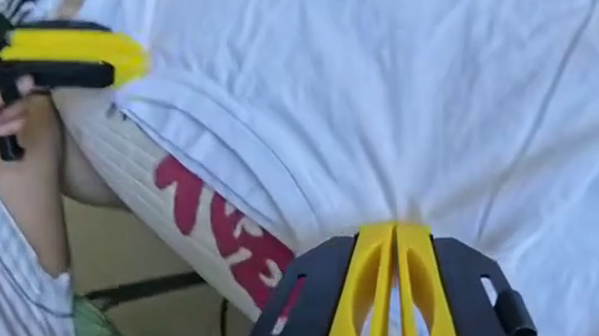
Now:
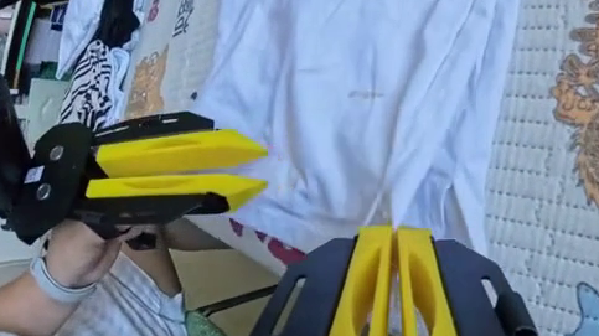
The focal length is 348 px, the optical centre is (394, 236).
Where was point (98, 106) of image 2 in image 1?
out of view
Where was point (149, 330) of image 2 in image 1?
[23, 328]
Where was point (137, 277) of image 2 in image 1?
[14, 238]
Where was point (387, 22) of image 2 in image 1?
[534, 50]
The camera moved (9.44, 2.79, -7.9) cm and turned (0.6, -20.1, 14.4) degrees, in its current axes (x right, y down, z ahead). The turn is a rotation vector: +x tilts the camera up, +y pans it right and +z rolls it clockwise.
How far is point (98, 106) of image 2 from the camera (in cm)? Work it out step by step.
In image 1: out of view, so can't triangulate
Depth: about 48.3 cm
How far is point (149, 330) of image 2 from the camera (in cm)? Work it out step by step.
In image 1: (23, 328)
Lens distortion: too large to triangulate
Depth: about 35.5 cm
